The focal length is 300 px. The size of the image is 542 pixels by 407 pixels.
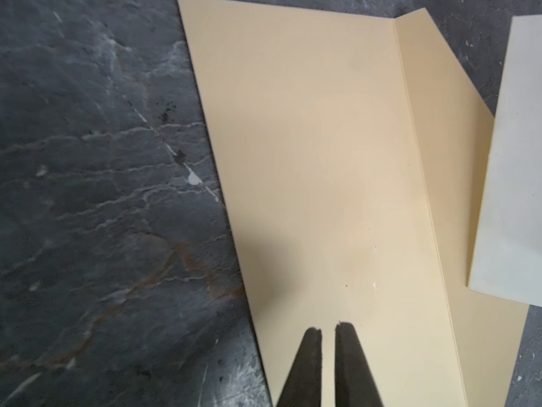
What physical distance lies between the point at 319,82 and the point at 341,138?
0.025 m

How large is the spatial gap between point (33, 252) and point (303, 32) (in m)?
0.112

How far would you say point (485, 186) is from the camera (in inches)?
5.31

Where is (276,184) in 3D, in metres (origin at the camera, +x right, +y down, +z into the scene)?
(0.003, -0.007, 0.118)

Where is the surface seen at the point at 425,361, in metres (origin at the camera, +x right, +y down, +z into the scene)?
(0.083, 0.078, 0.153)

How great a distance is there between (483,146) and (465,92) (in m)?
0.028

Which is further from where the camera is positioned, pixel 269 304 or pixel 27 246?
pixel 269 304

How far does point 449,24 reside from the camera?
166 mm

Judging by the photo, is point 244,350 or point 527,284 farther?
point 527,284

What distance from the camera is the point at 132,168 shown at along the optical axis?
10.0cm

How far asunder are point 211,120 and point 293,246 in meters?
0.054

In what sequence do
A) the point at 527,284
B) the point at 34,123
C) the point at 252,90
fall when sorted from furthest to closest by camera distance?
the point at 527,284, the point at 252,90, the point at 34,123

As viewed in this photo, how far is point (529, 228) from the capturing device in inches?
5.04

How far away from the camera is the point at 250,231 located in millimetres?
114

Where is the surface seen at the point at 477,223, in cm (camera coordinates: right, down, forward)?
(11.2, 1.1, 14.5)

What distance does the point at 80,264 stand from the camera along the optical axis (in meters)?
0.096

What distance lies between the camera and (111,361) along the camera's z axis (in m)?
0.099

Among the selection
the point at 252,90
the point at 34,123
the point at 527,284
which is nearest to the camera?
the point at 34,123

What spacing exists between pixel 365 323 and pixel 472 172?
0.091 m

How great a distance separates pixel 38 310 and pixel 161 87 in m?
0.066

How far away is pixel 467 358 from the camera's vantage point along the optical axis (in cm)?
16.2

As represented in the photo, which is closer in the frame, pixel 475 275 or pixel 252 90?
pixel 252 90

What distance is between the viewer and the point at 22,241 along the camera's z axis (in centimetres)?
9.1
